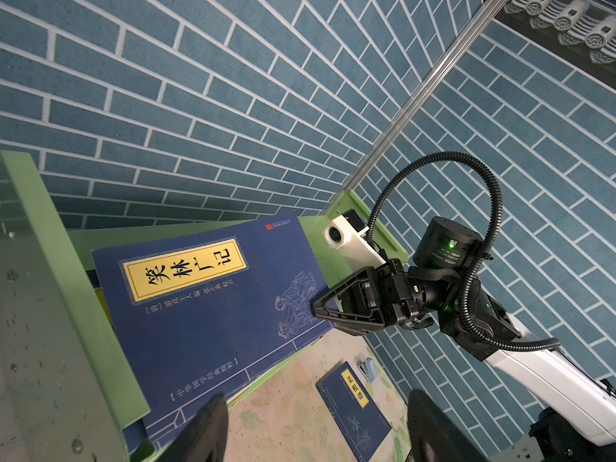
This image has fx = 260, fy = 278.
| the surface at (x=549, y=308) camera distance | 60cm |
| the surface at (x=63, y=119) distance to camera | 40cm |
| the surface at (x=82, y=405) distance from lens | 14cm |
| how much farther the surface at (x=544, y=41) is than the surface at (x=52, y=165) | 20cm |
